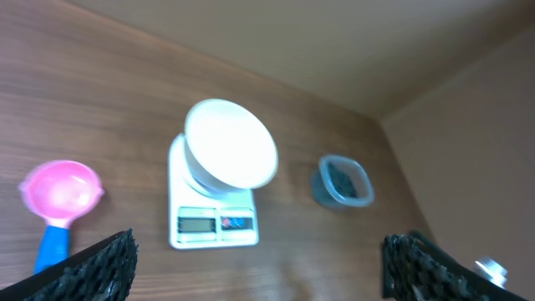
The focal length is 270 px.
the white scale near x=212, y=217 distance (gripper tips): 0.368 m
tool tip to the scoop near x=60, y=187 along axis: 0.224 m
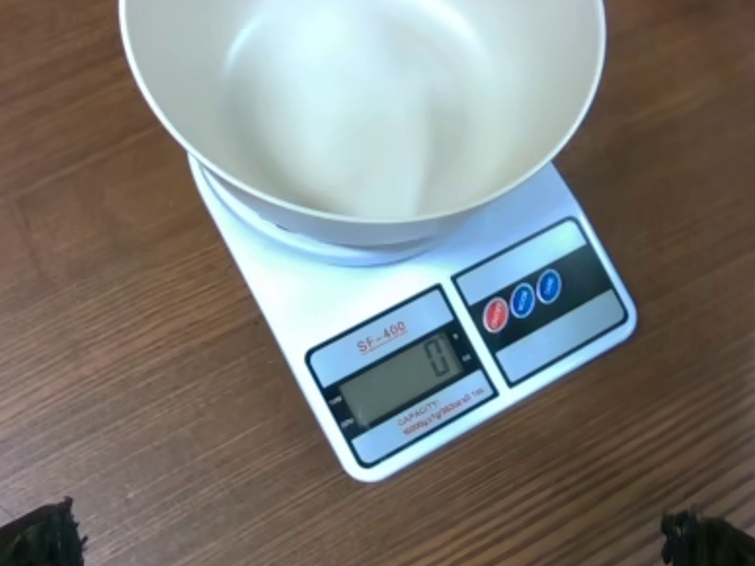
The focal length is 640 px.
the white scale near x=424, y=338 distance (gripper tips): 0.181 m
